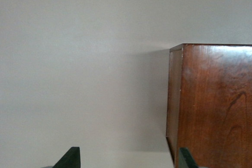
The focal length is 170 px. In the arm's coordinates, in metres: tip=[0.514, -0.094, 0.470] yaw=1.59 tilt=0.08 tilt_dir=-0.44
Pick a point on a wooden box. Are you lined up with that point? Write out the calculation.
Wooden box: at (222, 108)
Spot straight below the gripper: (141, 89)
Gap right in the image ≈ 0.211 m
Gap up in the image ≈ -0.021 m
Image right, in the arm's axes = (cos(yaw), sin(yaw)) = (cos(1.59), sin(1.59)) = (-0.019, 1.000)
Image up, in the arm's axes = (-sin(yaw), cos(yaw)) = (-1.000, -0.019)
Move = gap right × image right + gap up × image up = 0.211 × (-0.019, 1.000) + (-0.021) × (-1.000, -0.019) = (0.017, 0.211) m
Target = tip + move = (0.514, -0.094) + (0.017, 0.211) = (0.531, 0.117) m
Length of the move = √(0.017² + 0.211²) = 0.212 m
Lined up (within 0.02 m)? 0.212 ≥ 0.02, so no
